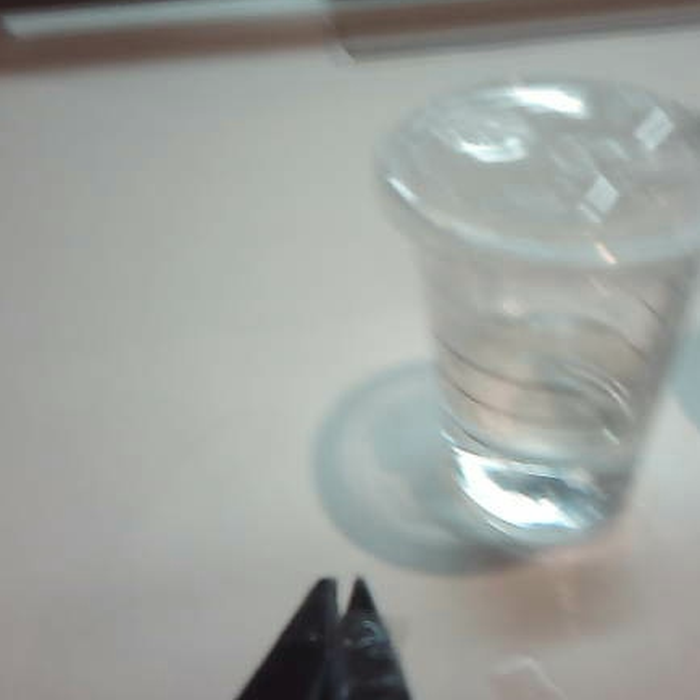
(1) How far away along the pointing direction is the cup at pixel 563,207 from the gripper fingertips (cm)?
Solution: About 10.8 cm along the axis.
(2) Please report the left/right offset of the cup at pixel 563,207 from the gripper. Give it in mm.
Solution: Roughly 45 mm right.
